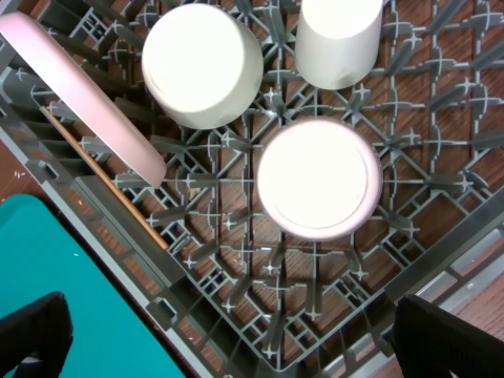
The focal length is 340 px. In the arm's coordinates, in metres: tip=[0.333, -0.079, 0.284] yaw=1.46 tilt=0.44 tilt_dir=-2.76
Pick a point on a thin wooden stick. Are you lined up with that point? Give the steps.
Thin wooden stick: pixel (56, 122)
Where the gripper would land: (283, 219)
Offset right in the image ≈ -0.290 m
Offset up in the image ≈ 0.101 m
Image right, in the arm's axes = (cos(yaw), sin(yaw)) = (cos(1.46), sin(1.46)) = (0.111, 0.994)
Image up, in the arm's axes = (-sin(yaw), cos(yaw)) = (-0.994, 0.111)
Move = offset right × image right + offset up × image up = -0.290 × (0.111, 0.994) + 0.101 × (-0.994, 0.111) = (-0.133, -0.277) m
Target = tip + move = (0.333, -0.079) + (-0.133, -0.277) = (0.200, -0.356) m
Length of the move = √((-0.133)² + (-0.277)²) = 0.307 m
Lined up (within 0.02 m)? 0.307 ≥ 0.02, so no
